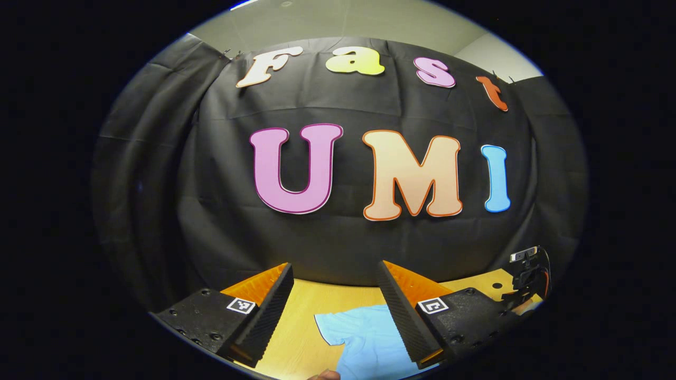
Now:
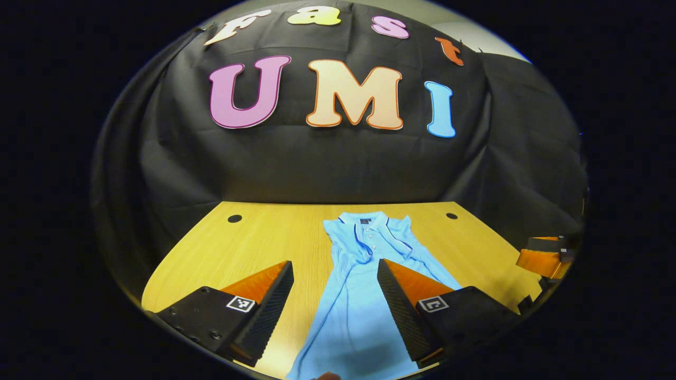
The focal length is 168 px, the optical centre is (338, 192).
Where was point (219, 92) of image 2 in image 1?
[263, 164]
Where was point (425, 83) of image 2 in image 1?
[482, 149]
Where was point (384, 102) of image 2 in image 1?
[444, 185]
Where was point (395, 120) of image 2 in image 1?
[455, 204]
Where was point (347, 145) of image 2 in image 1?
[405, 236]
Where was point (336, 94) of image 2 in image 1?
[395, 179]
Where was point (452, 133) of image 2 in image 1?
[507, 204]
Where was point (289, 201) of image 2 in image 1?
[340, 286]
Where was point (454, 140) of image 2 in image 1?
[509, 210]
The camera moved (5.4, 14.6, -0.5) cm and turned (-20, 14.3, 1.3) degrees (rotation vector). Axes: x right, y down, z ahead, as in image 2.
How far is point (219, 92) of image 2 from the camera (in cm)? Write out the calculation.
Same point in image 1: (263, 164)
Lens distortion: too large to triangulate
Depth by eye ≈ 37.0 cm
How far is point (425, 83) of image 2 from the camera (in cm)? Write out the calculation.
Same point in image 1: (482, 149)
Lens distortion: too large to triangulate
Depth by eye ≈ 44.8 cm
